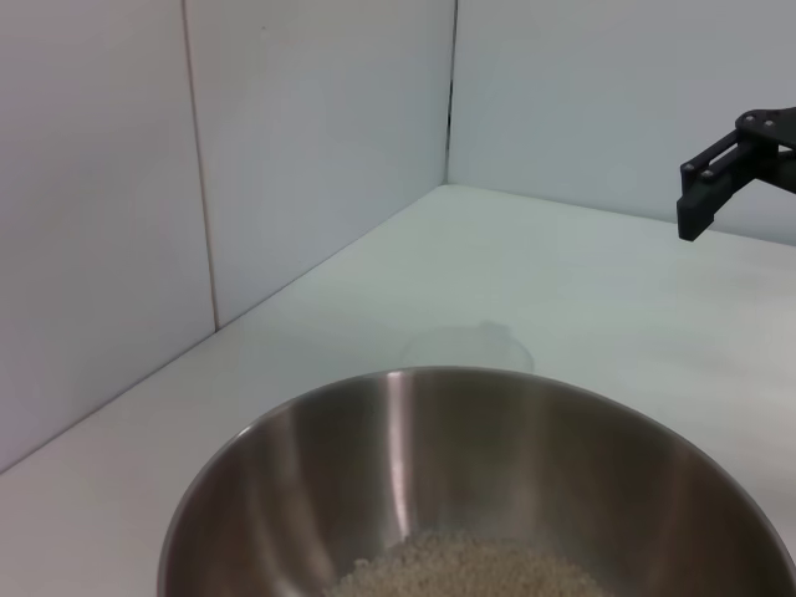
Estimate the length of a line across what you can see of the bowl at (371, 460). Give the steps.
Actual size: about 21.3 cm
Edge pixels: (193, 482), (735, 482)
Size in the image = 735 - 193 = 542 px
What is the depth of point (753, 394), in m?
0.508
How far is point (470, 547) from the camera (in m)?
0.375
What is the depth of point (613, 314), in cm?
60.5
